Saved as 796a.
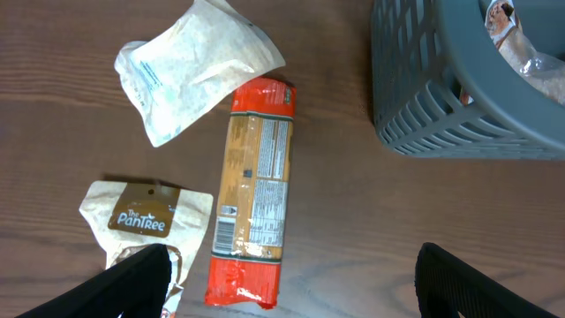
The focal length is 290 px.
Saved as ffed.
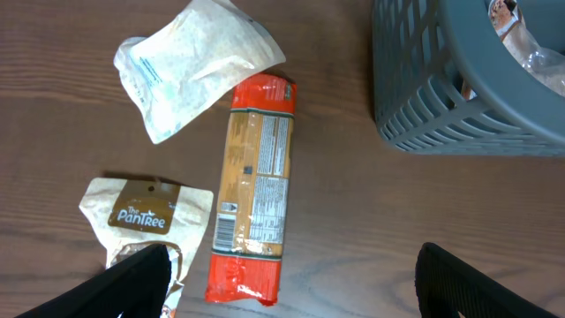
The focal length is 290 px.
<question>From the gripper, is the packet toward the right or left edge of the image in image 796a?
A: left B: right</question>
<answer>A</answer>
